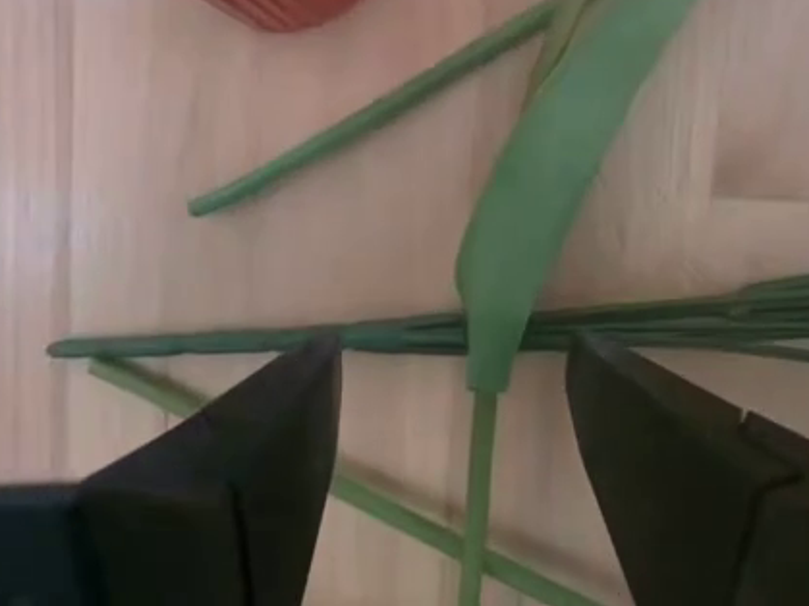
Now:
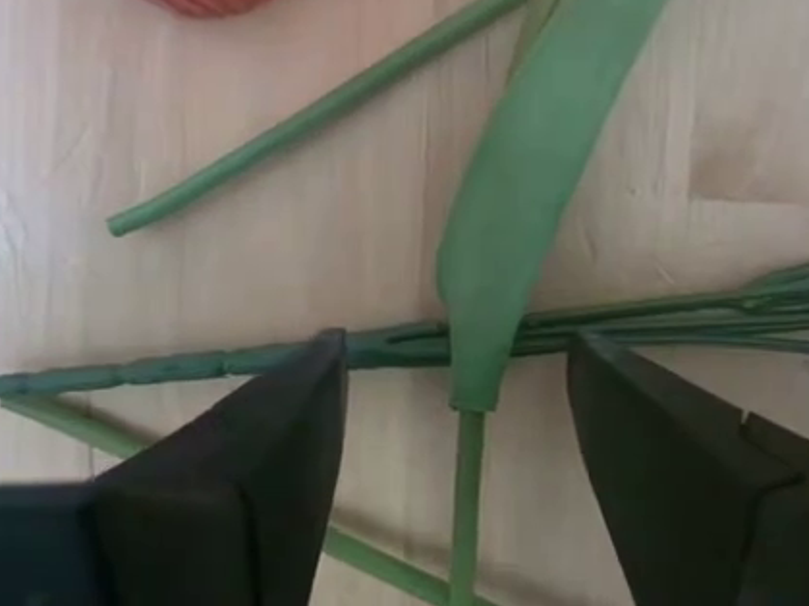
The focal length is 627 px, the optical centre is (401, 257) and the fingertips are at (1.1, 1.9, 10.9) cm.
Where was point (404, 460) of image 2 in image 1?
[446, 429]
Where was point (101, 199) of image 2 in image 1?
[183, 186]
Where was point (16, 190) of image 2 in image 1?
[108, 179]
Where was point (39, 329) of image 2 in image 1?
[124, 298]
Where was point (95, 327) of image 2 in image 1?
[172, 298]
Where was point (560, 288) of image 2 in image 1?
[582, 286]
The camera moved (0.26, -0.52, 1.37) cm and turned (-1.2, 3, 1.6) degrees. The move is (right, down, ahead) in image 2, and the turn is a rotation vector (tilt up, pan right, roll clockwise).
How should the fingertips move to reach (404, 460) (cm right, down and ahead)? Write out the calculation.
Same point in image 1: (446, 429)
Lens distortion: small
With the camera's turn undone = (446, 429) rotated by (1.2, -3, -1.6) degrees = (418, 414)
Parallax in y = 414 - 460 = -46 px
Pixels from centre = 414 - 257 = 157 px
Depth = (focal length * move down - pixels from centre * move ahead) / parallax = (627 * (-0.52) - 157 * 1.37) / (-46) = (-326.04 - 215.09) / (-46) = -541.13 / (-46) = 11.8 cm
Right of the camera = (x - centre x) * depth / focal length = (404 - 401) * 11.8 / 627 = 0.1 cm
Down from the camera = (y - centre y) * depth / focal length = (460 - 257) * 11.8 / 627 = 3.8 cm
From the fingertips = (right, down, depth) - fingertips = (0.1, 3.8, 11.8) - (1.1, 1.9, 10.9) = (-1.0, 1.9, 0.9) cm
Between the fingers? no
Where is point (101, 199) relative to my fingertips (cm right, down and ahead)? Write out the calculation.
Same point in image 1: (183, 186)
Lens distortion: small
With the camera's turn undone = (183, 186) rotated by (1.2, -3, -1.6) degrees = (143, 178)
Parallax in x = 143 - 101 = 42 px
Pixels from centre = 143 - 401 = -258 px
Depth = (focal length * move right - pixels from centre * move ahead) / parallax = (627 * 0.26 - (-258) * 1.37) / 42 = (163.02 - (-353.46)) / 42 = 516.48 / 42 = 12.3 cm
Right of the camera = (x - centre x) * depth / focal length = (101 - 401) * 12.3 / 627 = -5.9 cm
Down from the camera = (y - centre y) * depth / focal length = (199 - 257) * 12.3 / 627 = -1.1 cm
From the fingertips = (right, down, depth) - fingertips = (-5.9, -1.1, 12.3) - (1.1, 1.9, 10.9) = (-7.0, -3.0, 1.4) cm
Between the fingers? no
